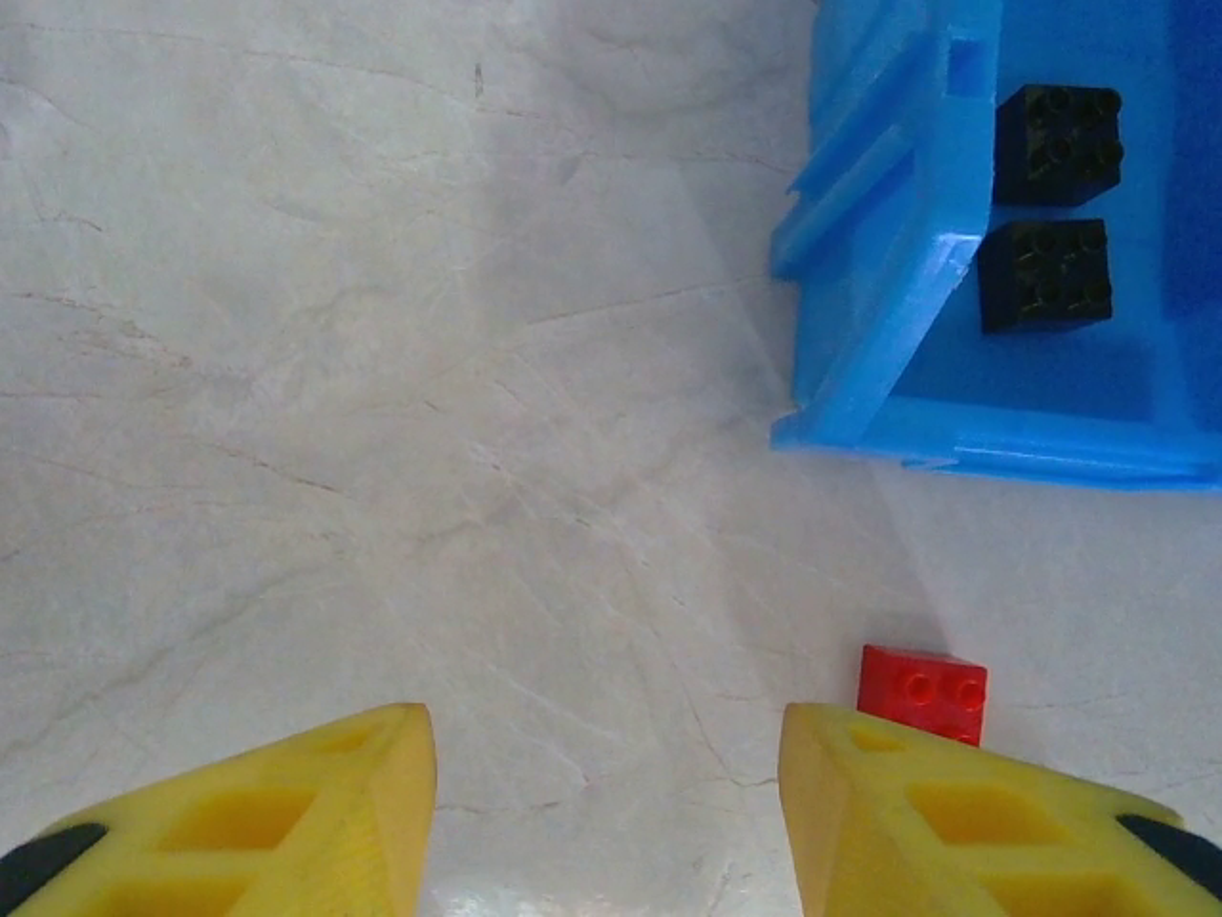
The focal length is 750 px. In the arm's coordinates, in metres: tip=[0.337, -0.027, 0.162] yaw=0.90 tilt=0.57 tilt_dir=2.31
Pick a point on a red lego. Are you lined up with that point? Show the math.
Red lego: at (927, 692)
Going straight down, the gripper lands at: (554, 621)
Offset right in the picture ≈ 0.110 m
Offset up in the picture ≈ -0.021 m
Picture right, in the arm's axes = (cos(yaw), sin(yaw)) = (cos(0.90), sin(0.90)) = (0.622, 0.783)
Picture up, in the arm's axes = (-sin(yaw), cos(yaw)) = (-0.783, 0.622)
Move = offset right * picture right + offset up * picture up = 0.110 * (0.622, 0.783) + (-0.021) * (-0.783, 0.622) = (0.085, 0.073) m
Target = tip + move = (0.337, -0.027) + (0.085, 0.073) = (0.422, 0.046) m
Length of the move = sqrt(0.085^2 + 0.073^2) = 0.112 m
Lined up (within 0.02 m)? 0.112 >= 0.02, so no
